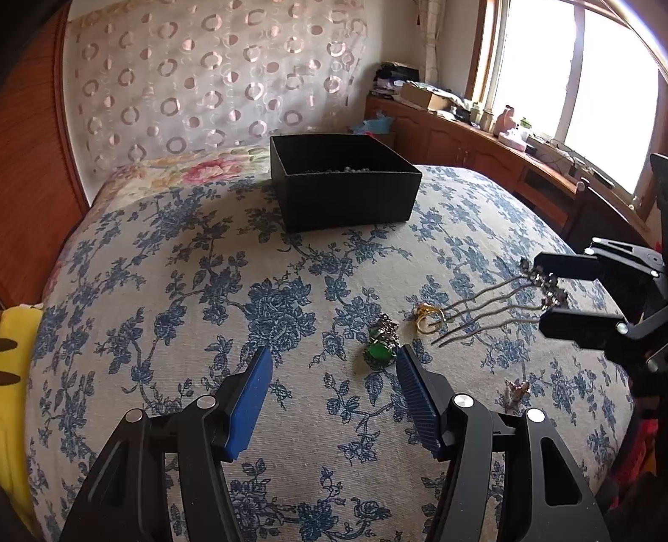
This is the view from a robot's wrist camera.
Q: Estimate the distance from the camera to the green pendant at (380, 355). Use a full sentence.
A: Judging by eye, the green pendant at (380, 355) is 0.147 m from the camera.
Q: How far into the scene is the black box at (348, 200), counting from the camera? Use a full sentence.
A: The black box at (348, 200) lies at roughly 0.222 m from the camera.
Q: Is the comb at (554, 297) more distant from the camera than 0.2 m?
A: no
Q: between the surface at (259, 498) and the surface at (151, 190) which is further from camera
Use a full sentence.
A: In terms of distance to the camera, between the surface at (259, 498) and the surface at (151, 190) the larger belongs to the surface at (151, 190).
